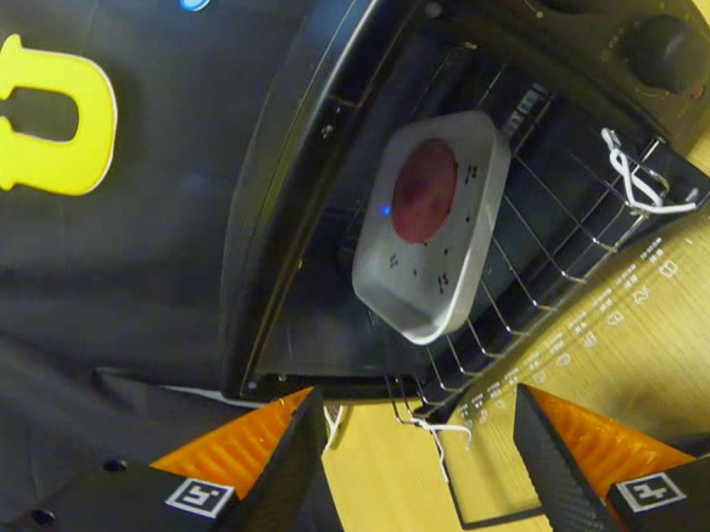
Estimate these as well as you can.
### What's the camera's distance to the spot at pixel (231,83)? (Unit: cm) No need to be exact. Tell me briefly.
The range from the camera to the spot at pixel (231,83) is 52 cm.

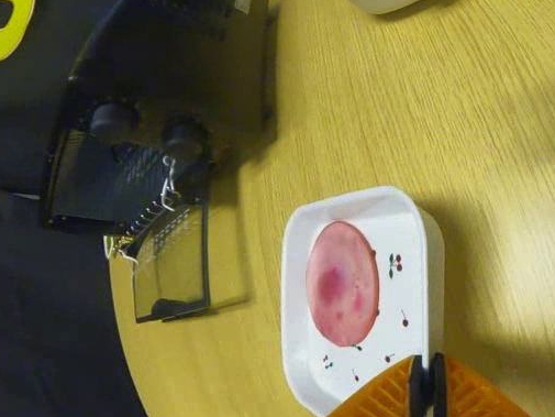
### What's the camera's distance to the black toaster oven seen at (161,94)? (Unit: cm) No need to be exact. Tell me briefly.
The range from the camera to the black toaster oven seen at (161,94) is 25 cm.

